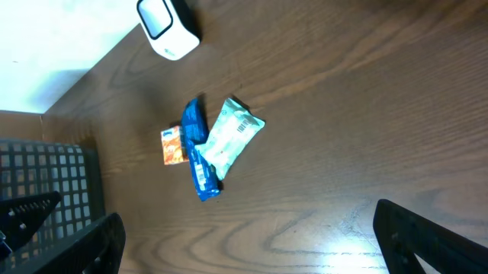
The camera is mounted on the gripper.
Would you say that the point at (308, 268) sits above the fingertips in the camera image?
no
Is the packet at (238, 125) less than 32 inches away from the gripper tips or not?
yes
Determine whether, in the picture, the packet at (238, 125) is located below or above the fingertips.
above
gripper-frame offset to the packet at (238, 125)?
left: 0.3 inches, down: 3.4 inches, forward: 12.4 inches
